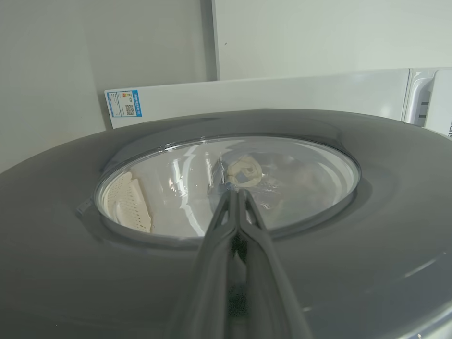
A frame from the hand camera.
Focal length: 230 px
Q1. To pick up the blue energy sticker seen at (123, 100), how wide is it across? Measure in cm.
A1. 6.4 centimeters

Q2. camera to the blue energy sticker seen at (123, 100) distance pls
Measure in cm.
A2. 58.9 centimeters

